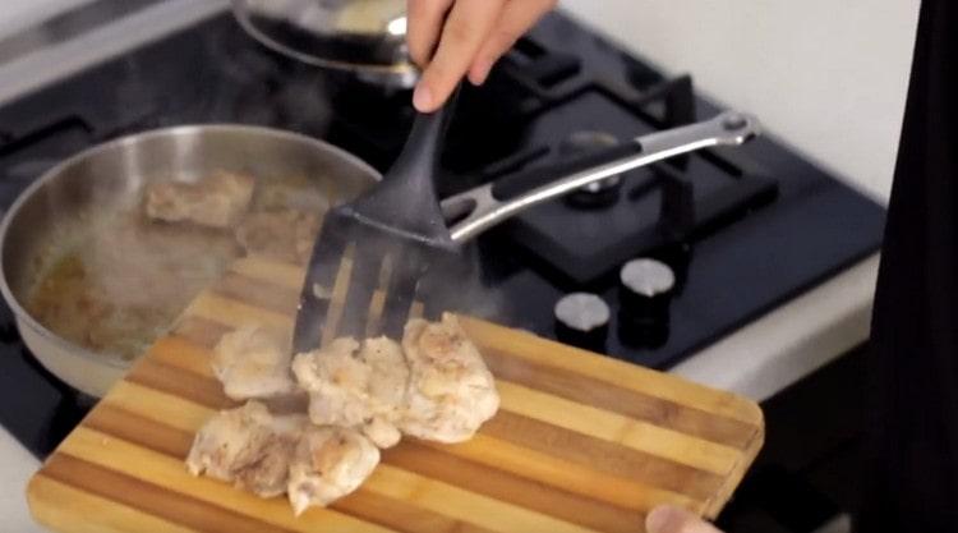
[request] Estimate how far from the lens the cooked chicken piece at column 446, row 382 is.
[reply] 5.2 ft
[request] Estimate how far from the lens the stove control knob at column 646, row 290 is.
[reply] 5.9 ft
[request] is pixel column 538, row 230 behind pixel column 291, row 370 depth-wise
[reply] Yep
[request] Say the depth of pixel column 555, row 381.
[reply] 5.4 ft
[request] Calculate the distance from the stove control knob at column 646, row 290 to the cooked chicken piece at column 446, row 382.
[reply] 0.8 ft
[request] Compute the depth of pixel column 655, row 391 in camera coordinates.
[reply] 5.4 ft
